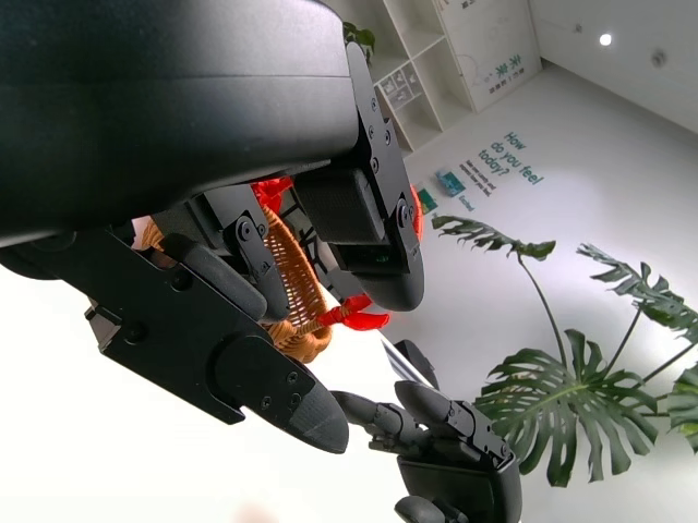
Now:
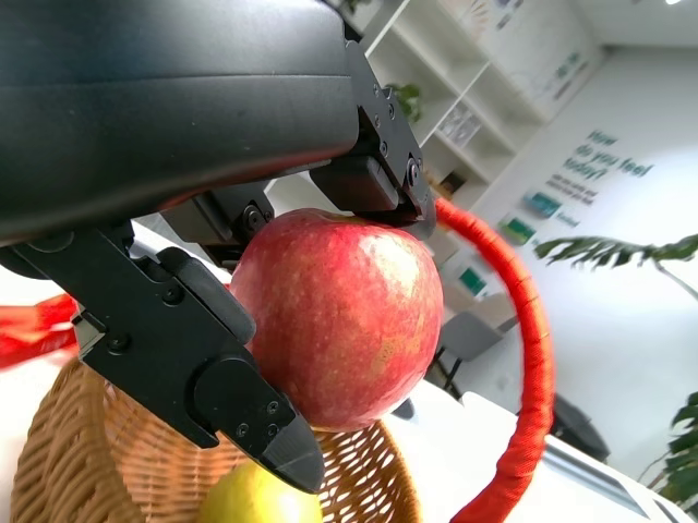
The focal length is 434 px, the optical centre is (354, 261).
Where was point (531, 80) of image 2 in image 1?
[475, 67]
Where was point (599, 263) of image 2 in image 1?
[477, 244]
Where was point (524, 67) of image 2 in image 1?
[472, 52]
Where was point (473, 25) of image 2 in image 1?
out of view
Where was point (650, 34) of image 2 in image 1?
[578, 64]
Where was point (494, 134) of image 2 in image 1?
[429, 106]
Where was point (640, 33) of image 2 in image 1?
[572, 60]
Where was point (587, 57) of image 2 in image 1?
[526, 64]
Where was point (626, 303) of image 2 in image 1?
[489, 284]
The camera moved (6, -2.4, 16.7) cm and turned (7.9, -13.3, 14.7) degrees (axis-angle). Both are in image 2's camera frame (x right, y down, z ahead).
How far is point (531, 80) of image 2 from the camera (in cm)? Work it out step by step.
Match in image 1: (475, 67)
Lens distortion: small
Corrected for the turn = (475, 67) rotated by (-7.9, 13.3, -14.7) degrees = (532, 85)
Disparity in y = 85 - 80 = 5 px, too small to triangulate
Estimated depth ≈ 353.0 cm
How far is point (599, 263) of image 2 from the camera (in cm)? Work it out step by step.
Match in image 1: (477, 244)
Lens distortion: small
Corrected for the turn = (477, 244) rotated by (-7.9, 13.3, -14.7) degrees = (593, 257)
Disparity in x = 593 - 599 = -6 px, too small to triangulate
Estimated depth ≈ 182.4 cm
